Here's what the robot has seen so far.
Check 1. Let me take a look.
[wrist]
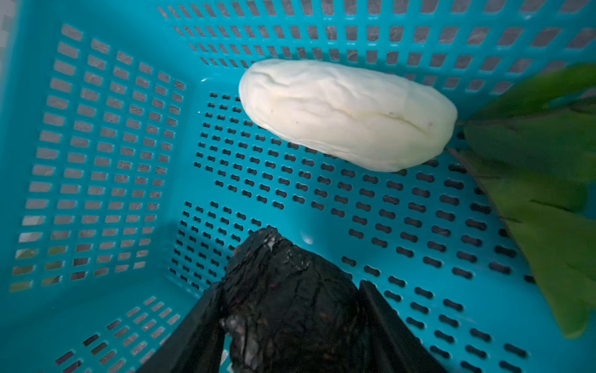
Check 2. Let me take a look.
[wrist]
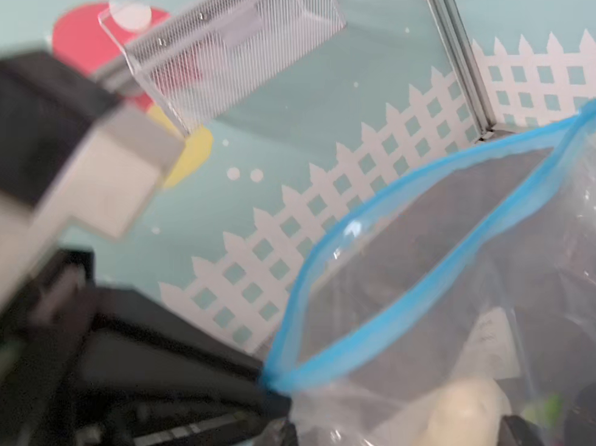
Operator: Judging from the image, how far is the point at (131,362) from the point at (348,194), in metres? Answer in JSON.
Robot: {"answer_m": 0.645}
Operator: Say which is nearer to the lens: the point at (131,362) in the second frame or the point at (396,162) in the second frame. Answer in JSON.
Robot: {"answer": "point at (131,362) in the second frame"}
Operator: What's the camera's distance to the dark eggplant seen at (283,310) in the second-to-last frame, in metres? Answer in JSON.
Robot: {"answer_m": 0.071}
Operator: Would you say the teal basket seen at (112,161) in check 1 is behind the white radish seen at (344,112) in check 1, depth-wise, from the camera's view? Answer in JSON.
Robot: {"answer": true}
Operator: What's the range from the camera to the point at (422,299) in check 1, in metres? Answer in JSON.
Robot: {"answer_m": 0.126}
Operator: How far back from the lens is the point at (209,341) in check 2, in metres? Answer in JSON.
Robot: {"answer_m": 0.187}
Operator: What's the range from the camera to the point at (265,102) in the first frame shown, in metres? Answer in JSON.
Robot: {"answer_m": 0.123}
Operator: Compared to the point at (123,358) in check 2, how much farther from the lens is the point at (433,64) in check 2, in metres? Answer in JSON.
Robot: {"answer_m": 0.594}
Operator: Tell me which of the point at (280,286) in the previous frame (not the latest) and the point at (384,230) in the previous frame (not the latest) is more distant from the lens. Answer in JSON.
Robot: {"answer": "point at (384,230) in the previous frame (not the latest)"}
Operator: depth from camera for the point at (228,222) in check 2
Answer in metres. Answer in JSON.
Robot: {"answer_m": 0.732}
